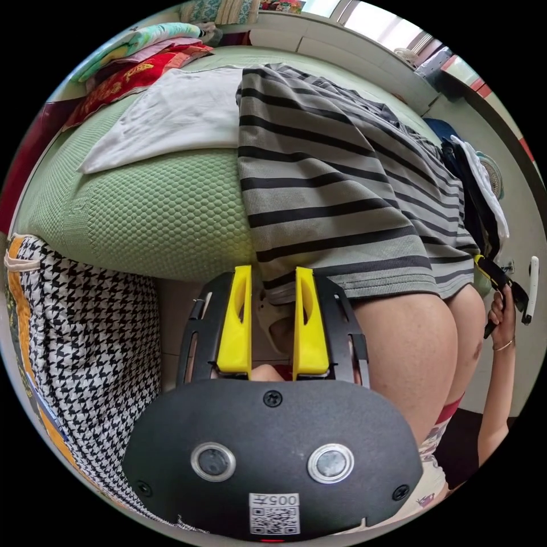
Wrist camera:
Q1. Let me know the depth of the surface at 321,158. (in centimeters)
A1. About 17cm from the camera.

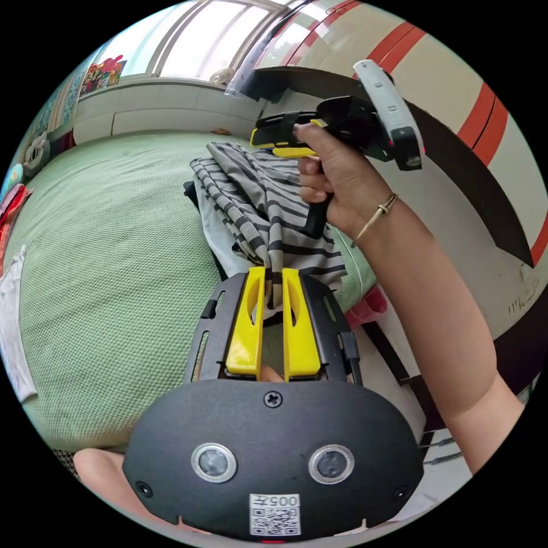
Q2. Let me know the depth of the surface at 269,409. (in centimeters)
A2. About 4cm from the camera.

